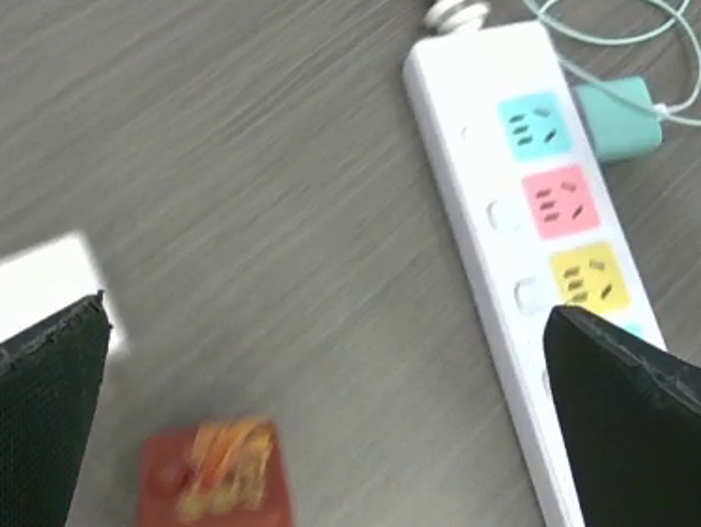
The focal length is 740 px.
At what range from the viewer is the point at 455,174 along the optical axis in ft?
1.194

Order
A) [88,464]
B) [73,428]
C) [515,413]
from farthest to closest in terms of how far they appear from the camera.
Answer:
1. [515,413]
2. [88,464]
3. [73,428]

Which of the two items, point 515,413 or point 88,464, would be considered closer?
point 88,464

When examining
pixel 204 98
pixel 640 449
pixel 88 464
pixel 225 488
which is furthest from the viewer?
pixel 204 98

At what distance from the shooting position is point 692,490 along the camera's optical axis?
0.093 m

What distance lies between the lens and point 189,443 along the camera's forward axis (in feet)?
0.979

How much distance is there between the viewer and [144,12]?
1.284 feet

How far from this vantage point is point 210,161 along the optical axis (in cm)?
37.6

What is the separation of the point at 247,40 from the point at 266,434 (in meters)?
0.214

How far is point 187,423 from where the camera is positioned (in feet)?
1.131

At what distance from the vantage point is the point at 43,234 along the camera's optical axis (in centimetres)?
35.6

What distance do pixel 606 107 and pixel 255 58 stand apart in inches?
7.47

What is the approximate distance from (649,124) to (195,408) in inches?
10.84

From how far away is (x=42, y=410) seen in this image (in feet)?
0.377

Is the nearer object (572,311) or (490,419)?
(572,311)

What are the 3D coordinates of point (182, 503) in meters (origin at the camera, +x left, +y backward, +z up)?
(0.062, -0.274, -0.088)

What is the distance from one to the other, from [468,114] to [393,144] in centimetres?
4.5

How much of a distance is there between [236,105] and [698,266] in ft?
0.874

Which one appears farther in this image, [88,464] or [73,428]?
[88,464]

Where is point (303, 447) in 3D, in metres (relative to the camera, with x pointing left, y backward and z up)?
(0.022, -0.350, -0.086)

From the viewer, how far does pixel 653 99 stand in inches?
16.71

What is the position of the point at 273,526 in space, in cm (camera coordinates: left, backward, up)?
(2.8, -27.3, -9.6)

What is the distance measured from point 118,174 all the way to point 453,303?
0.596 ft
